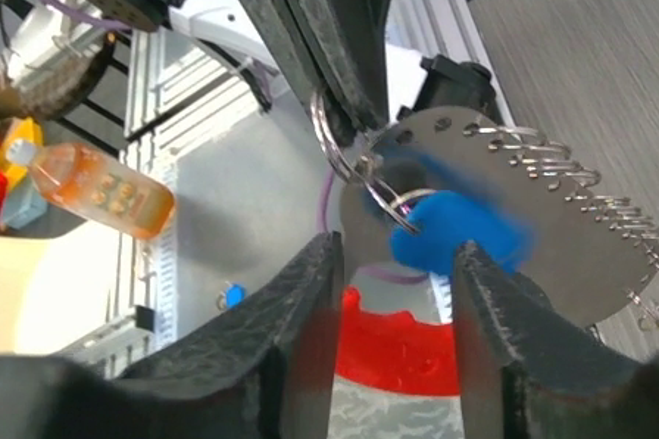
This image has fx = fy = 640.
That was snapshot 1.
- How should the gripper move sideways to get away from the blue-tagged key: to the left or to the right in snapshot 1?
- left
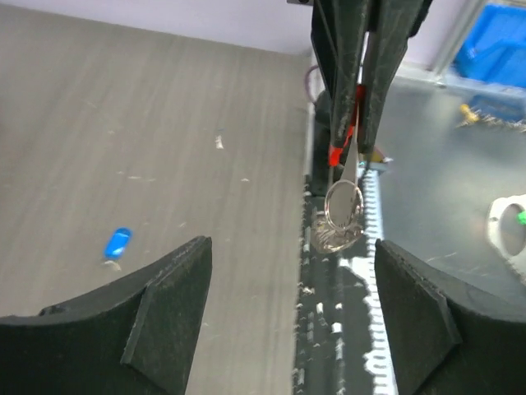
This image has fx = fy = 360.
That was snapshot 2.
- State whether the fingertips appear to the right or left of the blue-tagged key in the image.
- right
